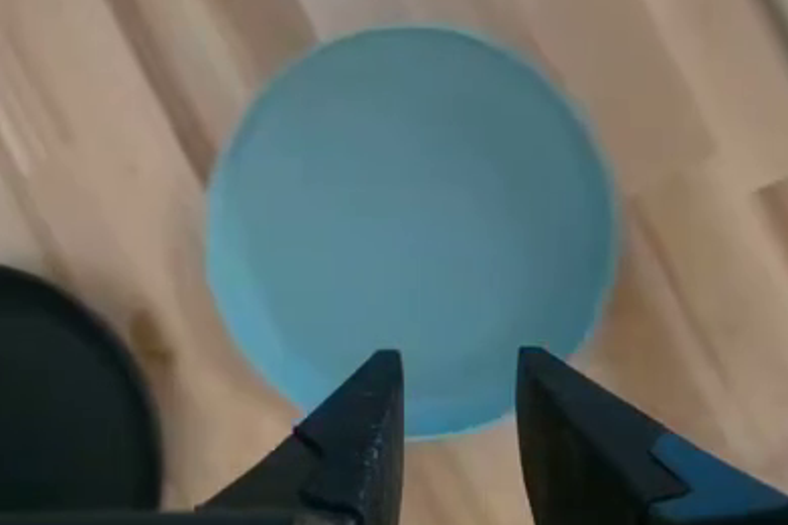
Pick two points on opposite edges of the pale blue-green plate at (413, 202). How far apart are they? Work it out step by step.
Actual size ~ 18.9 cm
Edge pixels: (259, 370), (557, 89)
Size in the image = sqrt((557 - 259)**2 + (370 - 89)**2) = 410 px
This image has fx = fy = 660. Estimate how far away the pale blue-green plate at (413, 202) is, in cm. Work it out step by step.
Depth = focal length * actual size / size in the image = 660 * 18.9 / 410 = 30.4 cm
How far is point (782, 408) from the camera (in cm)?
29.0
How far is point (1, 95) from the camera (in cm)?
34.4
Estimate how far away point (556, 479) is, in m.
0.084
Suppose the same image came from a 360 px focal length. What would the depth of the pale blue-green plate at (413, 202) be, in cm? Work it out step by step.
Depth = focal length * actual size / size in the image = 360 * 18.9 / 410 = 16.6 cm
